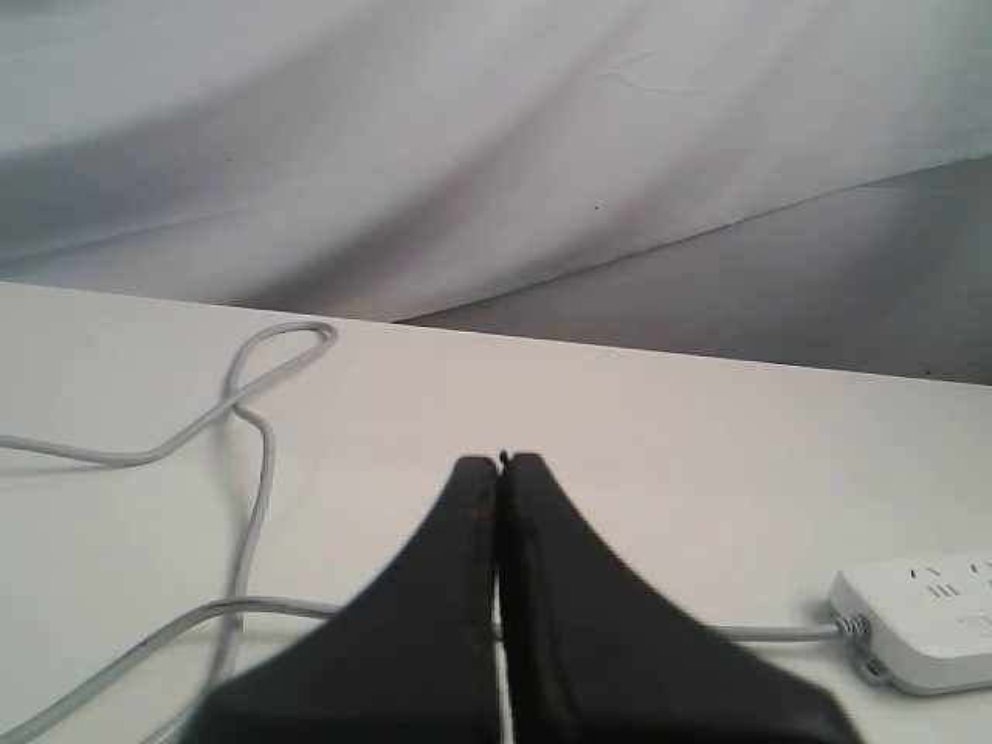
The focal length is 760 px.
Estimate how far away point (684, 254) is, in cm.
99.4
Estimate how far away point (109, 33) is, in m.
0.817
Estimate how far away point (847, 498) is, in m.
0.547
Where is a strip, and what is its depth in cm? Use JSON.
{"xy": [929, 622], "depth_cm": 38.9}
